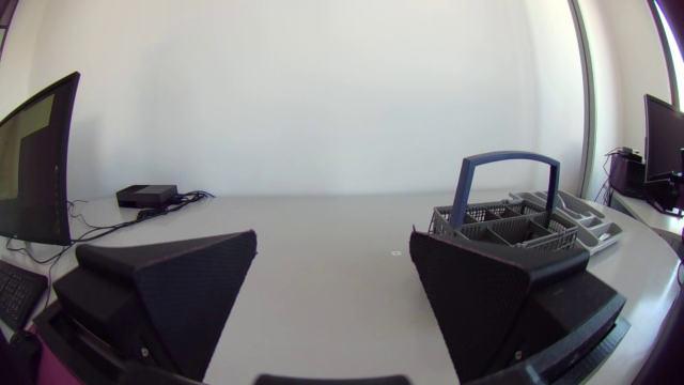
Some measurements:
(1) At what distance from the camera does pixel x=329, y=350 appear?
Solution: 22.8 centimeters
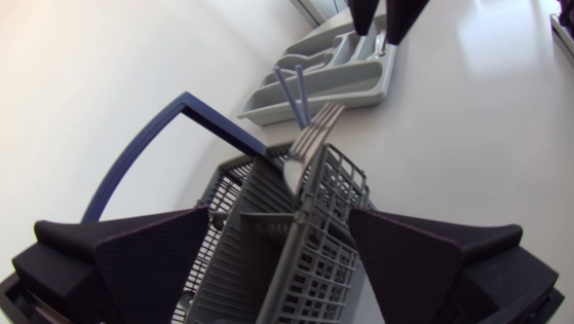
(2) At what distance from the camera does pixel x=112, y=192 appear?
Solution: 11.5 centimeters
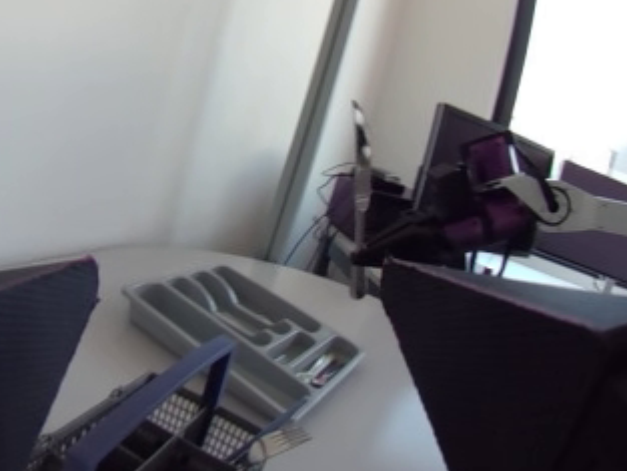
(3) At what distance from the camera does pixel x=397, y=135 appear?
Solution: 239.7 centimeters
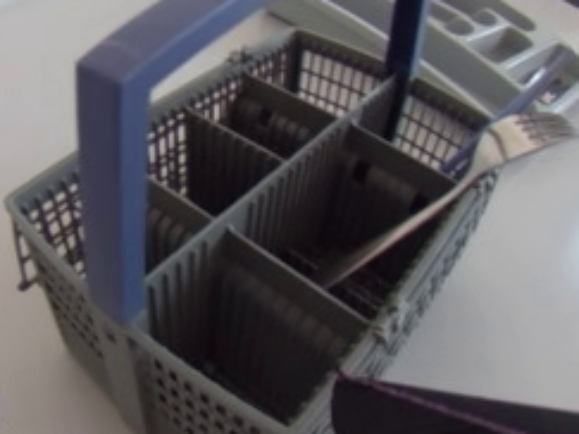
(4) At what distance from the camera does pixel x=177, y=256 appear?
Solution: 19.3 centimeters
